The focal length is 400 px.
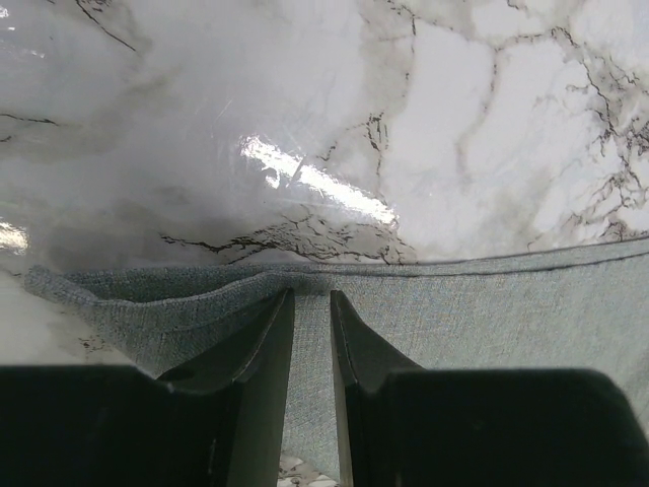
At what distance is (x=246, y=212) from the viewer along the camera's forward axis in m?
0.133

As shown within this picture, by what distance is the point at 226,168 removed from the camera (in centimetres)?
12.4

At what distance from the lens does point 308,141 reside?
13.2 centimetres

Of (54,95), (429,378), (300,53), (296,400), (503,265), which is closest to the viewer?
(429,378)

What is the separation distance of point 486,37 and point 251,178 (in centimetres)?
10.2

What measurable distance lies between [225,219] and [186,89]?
0.134ft

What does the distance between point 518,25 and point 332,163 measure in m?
0.091

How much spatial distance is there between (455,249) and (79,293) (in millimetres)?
150

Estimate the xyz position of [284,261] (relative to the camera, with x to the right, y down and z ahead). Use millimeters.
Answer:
(-16, 5, 147)

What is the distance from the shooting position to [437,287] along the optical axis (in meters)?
0.188

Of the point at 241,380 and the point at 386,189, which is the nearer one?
the point at 241,380

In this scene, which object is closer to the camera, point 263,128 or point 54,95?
point 54,95

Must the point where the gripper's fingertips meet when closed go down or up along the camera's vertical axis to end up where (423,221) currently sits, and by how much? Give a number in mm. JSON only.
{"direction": "up", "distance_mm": 30}

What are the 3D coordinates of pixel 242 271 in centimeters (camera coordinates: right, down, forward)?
(-3.0, 0.8, 14.0)

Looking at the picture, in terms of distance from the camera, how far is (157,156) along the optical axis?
0.114 metres

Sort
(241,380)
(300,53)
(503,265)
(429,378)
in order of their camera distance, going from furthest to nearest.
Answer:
(503,265)
(300,53)
(241,380)
(429,378)

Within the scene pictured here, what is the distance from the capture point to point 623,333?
292mm

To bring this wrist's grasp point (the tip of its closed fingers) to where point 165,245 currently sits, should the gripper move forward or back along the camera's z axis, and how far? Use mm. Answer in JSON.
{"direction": "back", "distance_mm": 24}

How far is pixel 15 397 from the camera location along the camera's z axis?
0.033 metres

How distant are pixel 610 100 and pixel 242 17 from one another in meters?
0.180

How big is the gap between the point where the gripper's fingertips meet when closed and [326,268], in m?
0.014

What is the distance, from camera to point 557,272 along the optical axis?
227 millimetres

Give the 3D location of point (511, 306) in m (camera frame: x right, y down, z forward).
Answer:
(0.103, 0.033, 0.220)

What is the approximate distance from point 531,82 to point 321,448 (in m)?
0.193

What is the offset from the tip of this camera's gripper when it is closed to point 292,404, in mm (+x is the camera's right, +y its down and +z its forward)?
(-9, 51, 27)

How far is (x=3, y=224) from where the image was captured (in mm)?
105

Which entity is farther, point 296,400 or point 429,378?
point 296,400
